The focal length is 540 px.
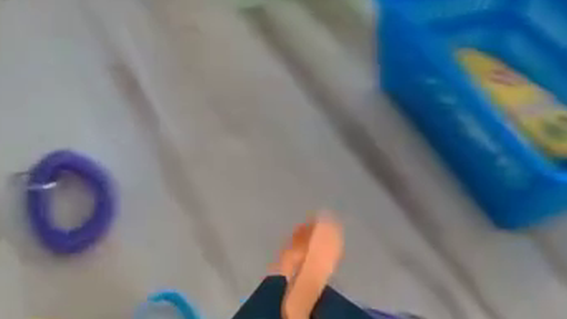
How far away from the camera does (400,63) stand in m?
0.305

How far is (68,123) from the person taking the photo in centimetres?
29.4

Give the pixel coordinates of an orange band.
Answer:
[313, 273]

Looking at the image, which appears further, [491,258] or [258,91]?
[258,91]

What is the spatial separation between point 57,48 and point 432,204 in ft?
0.807

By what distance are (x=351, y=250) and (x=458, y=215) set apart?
0.201 feet

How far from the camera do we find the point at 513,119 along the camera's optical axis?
301 millimetres

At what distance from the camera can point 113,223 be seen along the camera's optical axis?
0.251m

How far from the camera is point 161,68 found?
33.3 cm

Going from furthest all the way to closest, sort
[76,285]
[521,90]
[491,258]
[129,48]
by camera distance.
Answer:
[129,48], [521,90], [491,258], [76,285]

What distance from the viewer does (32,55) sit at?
0.332m

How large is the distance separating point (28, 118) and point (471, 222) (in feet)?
0.801

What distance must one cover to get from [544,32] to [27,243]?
0.311 meters

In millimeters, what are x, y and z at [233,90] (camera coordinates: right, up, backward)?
(-30, 41, -325)

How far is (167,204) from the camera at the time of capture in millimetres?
262

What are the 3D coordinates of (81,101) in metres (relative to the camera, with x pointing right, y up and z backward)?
(-0.117, 0.033, -0.307)

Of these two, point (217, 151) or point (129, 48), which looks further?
point (129, 48)

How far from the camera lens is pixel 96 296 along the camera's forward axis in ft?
0.736
